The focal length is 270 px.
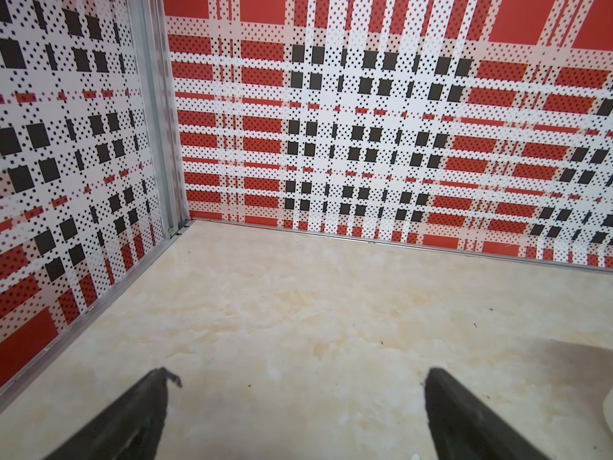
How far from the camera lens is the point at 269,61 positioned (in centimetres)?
42.0

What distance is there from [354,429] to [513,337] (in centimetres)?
23.4

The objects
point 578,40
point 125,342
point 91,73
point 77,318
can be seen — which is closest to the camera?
point 125,342

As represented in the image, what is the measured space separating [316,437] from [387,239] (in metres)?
0.40

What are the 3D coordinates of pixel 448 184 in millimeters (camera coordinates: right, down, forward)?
(256, -77, 501)

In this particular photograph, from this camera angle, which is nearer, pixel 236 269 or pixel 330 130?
pixel 236 269

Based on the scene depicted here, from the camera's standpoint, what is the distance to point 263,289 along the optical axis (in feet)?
1.17

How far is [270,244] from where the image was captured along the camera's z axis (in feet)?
1.48

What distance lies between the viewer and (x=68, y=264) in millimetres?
320

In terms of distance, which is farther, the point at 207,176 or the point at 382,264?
the point at 207,176

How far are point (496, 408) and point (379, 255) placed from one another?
0.24 metres

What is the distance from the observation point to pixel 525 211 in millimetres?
516

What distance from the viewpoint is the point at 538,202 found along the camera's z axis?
50.8cm

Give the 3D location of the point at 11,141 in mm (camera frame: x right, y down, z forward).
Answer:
(-281, -78, 242)

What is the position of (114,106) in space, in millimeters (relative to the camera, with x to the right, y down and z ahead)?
(-268, -160, 361)

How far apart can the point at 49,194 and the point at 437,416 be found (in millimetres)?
393

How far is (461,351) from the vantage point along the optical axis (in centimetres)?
30.5

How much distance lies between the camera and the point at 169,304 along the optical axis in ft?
1.04

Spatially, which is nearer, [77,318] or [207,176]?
[77,318]

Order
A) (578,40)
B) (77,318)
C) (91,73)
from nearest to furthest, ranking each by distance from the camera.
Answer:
(91,73) → (77,318) → (578,40)

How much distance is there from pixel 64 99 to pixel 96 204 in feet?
0.40

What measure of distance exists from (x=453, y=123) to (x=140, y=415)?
524 mm

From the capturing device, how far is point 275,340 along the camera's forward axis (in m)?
0.29
